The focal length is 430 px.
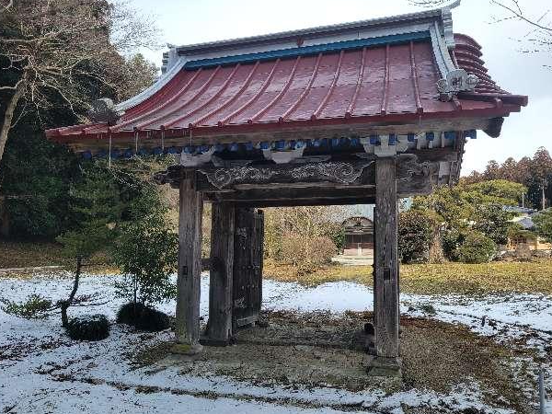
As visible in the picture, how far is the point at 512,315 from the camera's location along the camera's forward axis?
9420 mm

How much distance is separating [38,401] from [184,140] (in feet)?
10.8

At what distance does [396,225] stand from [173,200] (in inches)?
829

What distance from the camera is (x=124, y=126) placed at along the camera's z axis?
5.38 meters

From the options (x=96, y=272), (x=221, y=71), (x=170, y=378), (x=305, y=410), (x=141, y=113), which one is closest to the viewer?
(x=305, y=410)

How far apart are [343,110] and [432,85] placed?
139 centimetres

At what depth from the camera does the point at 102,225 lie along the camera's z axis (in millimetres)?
8070

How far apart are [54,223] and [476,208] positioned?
72.5 feet

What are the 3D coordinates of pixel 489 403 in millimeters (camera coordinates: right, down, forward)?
(2211, 2030, 4335)

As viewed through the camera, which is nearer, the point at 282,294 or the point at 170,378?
the point at 170,378

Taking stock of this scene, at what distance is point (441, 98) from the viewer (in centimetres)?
454

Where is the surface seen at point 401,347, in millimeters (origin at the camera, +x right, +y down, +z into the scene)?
(1987, 2219, 6669)

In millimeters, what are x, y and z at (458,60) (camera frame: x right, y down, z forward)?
(2624, -2108, 6098)

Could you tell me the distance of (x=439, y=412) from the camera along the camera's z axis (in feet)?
13.3

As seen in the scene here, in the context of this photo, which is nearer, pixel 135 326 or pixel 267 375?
pixel 267 375

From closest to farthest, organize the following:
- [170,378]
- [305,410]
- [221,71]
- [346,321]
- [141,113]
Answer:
[305,410] < [170,378] < [141,113] < [221,71] < [346,321]

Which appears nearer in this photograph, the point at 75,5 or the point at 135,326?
the point at 135,326

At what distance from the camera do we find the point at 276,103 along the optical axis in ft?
18.3

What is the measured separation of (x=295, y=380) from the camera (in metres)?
5.07

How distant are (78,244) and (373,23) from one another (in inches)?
251

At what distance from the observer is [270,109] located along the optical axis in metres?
5.33

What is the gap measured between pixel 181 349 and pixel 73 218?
671 inches

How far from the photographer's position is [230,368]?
18.3ft
